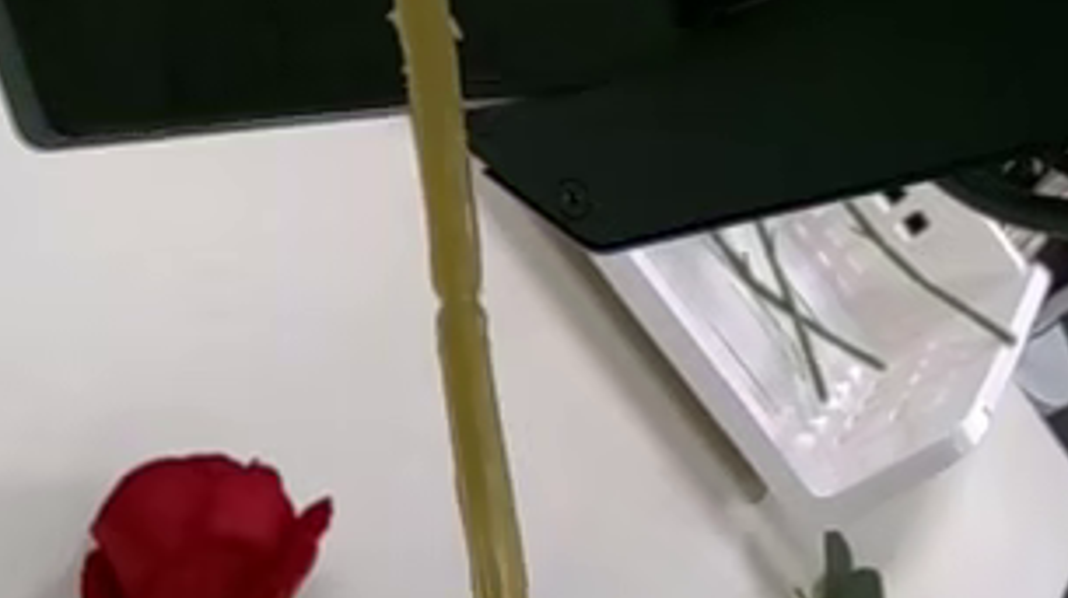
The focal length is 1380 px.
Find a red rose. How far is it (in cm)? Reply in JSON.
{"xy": [180, 568], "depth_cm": 43.3}
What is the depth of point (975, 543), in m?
0.905
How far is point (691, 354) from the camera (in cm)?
74.1
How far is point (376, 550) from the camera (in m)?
0.566
